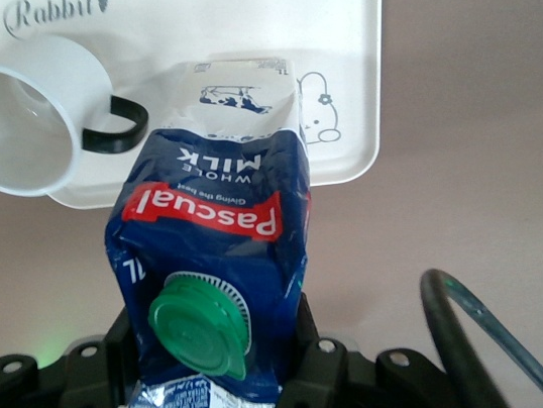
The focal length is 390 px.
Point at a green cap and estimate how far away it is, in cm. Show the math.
Pixel: (197, 322)
Edge pixels: (160, 294), (245, 361)
Span in pixels = sqrt((245 - 160)**2 + (361 - 294)**2) = 108 px
Physical span ~ 3.3 cm
Distance = focal length * physical span / span in pixels = 390 * 3.3 / 108 = 11.9 cm
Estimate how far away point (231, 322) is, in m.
0.118
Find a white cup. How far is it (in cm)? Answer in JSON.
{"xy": [13, 114], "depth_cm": 29.9}
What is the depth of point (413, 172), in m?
0.345
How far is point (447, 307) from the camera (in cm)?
14.8
